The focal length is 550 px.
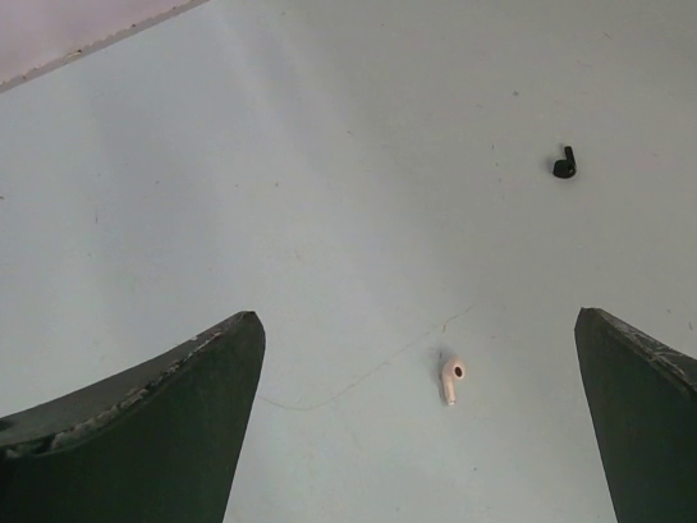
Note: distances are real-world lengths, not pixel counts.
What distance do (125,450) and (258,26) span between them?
0.51m

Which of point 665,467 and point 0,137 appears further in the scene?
point 0,137

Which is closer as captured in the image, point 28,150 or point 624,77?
point 624,77

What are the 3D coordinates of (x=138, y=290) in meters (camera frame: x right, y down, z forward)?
(-0.159, 0.022, 0.450)

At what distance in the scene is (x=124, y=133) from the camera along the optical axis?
20.03 inches

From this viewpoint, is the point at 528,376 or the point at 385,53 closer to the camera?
the point at 528,376

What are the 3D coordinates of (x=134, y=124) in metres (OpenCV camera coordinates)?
(-0.185, -0.121, 0.511)

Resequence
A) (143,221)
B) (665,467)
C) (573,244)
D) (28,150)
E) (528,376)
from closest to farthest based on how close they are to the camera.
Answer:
(665,467) → (528,376) → (573,244) → (143,221) → (28,150)

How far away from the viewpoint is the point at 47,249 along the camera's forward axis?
47.8 cm

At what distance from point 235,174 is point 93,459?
40.8 centimetres

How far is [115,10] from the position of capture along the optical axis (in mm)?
547

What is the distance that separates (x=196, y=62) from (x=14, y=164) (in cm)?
17.9

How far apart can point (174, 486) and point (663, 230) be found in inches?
15.55

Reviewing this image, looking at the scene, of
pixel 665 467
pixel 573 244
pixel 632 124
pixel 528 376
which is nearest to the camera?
pixel 665 467

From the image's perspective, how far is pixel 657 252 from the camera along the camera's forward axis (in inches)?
15.06

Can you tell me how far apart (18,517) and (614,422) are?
0.10 meters

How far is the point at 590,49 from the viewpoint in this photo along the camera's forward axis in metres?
0.46

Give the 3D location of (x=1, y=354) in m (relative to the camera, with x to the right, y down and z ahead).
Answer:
(-0.258, 0.070, 0.451)

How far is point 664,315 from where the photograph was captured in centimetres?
36.6

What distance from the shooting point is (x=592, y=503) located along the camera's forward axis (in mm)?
335

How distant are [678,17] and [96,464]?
55.5 centimetres

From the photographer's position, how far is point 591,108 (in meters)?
0.44

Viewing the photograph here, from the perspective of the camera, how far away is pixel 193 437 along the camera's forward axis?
0.11m
